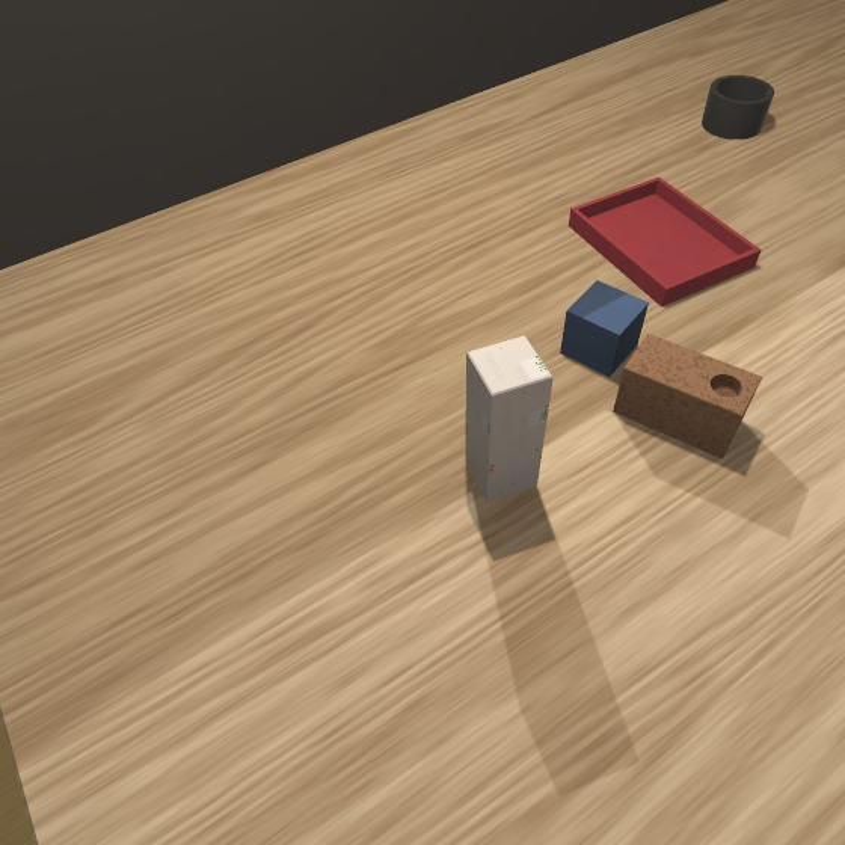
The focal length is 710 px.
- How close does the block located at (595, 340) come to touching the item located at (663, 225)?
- 1.7 in
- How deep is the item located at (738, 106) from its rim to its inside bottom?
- 1.2 in
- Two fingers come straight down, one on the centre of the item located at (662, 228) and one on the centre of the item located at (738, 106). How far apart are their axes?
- 8.0 in
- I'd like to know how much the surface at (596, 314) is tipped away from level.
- 1°
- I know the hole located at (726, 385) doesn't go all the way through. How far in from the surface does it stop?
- 0.3 in
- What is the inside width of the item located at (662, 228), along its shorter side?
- 3.1 in
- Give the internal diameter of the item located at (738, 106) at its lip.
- 1.7 in
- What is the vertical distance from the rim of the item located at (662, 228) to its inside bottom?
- 0.5 in
